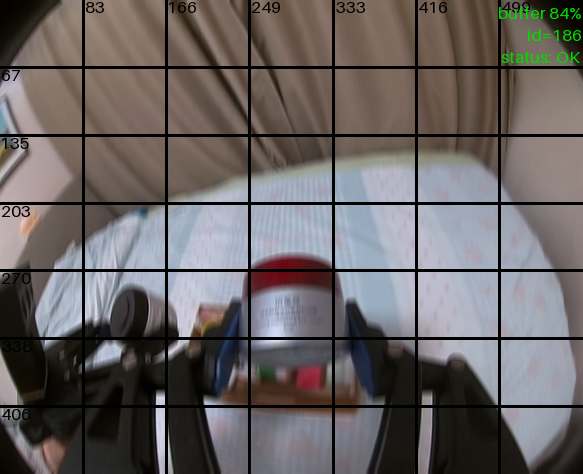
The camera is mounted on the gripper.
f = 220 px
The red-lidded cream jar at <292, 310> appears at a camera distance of 9 cm.
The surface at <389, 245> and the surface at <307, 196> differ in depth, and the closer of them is the surface at <389, 245>.
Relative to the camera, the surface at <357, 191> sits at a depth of 61 cm.
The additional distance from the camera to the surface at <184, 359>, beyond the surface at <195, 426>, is 3 cm.
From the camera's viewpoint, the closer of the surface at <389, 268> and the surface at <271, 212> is the surface at <389, 268>.
